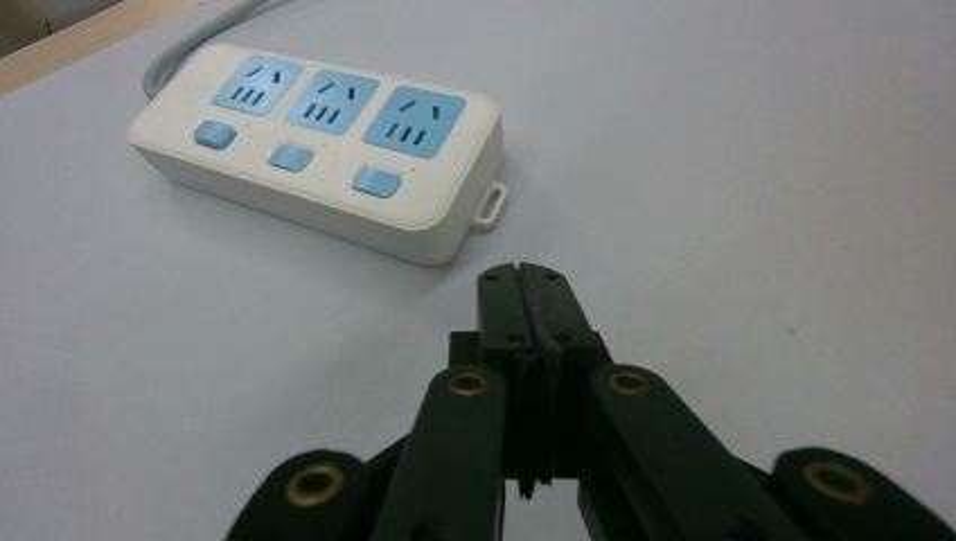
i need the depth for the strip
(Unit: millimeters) The camera is 203 millimeters from the strip.
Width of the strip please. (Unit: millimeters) Looks like 74 millimeters.
